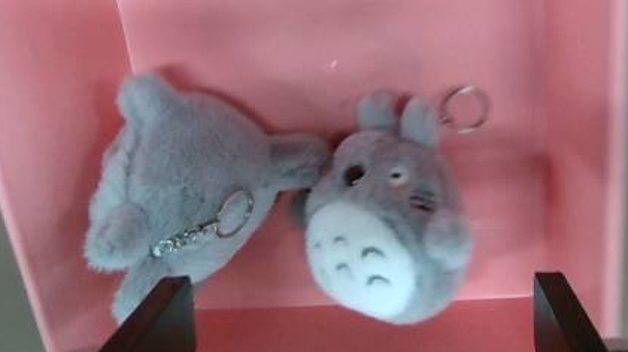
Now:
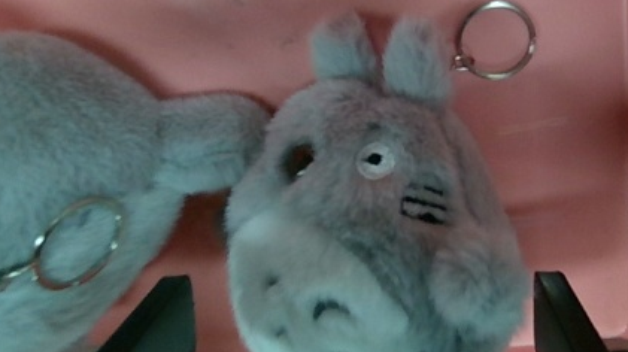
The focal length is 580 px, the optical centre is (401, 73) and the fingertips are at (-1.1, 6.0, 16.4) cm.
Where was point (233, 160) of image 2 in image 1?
[312, 172]
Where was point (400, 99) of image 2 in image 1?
[411, 143]
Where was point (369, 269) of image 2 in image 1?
[393, 231]
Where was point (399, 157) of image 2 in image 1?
[410, 175]
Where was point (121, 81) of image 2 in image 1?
[250, 123]
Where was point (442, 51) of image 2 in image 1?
[435, 117]
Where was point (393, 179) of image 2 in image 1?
[406, 186]
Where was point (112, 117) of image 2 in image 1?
[250, 145]
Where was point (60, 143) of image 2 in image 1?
[229, 159]
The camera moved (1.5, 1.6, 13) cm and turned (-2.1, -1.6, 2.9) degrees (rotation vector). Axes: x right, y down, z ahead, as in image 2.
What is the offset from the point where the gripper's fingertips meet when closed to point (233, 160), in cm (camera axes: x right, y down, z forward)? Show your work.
Same point in image 1: (312, 172)
Lens distortion: small
Corrected for the turn = (312, 172) rotated by (2.1, 1.6, -2.9) degrees = (333, 154)
Shift in x = 333 - 233 = 100 px
Pixels from centre = 333 - 401 = -68 px
Depth = (focal length · move right - pixels from centre · move ahead) / shift = (580 · 1.5 - (-68) · 13) / 100 = (870 - (-884)) / 100 = 1754 / 100 = 17.5 cm
Right of the camera = (x - centre x) · depth / focal length = (233 - 401) · 17.5 / 580 = -5.1 cm
Down from the camera = (y - centre y) · depth / focal length = (160 - 73) · 17.5 / 580 = 2.6 cm
From the fingertips = (right, down, depth) - fingertips = (-5.1, 2.6, 17.5) - (-1.1, 6.0, 16.4) = (-4.0, -3.4, 1.1) cm
Between the fingers? no
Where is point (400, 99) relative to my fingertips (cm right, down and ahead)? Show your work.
Same point in image 1: (411, 143)
Lens distortion: small
Corrected for the turn = (411, 143) rotated by (2.1, 1.6, -2.9) degrees = (430, 121)
Shift in x = 430 - 400 = 30 px
Pixels from centre = 430 - 401 = 29 px
Depth = (focal length · move right - pixels from centre · move ahead) / shift = (580 · 1.5 - 29 · 13) / 30 = (870 - 377) / 30 = 493 / 30 = 16.4 cm
Right of the camera = (x - centre x) · depth / focal length = (400 - 401) · 16.4 / 580 = 0.0 cm
Down from the camera = (y - centre y) · depth / focal length = (99 - 73) · 16.4 / 580 = 0.7 cm
From the fingertips = (right, down, depth) - fingertips = (0.0, 0.7, 16.4) - (-1.1, 6.0, 16.4) = (1.1, -5.3, 0.0) cm
Between the fingers? no
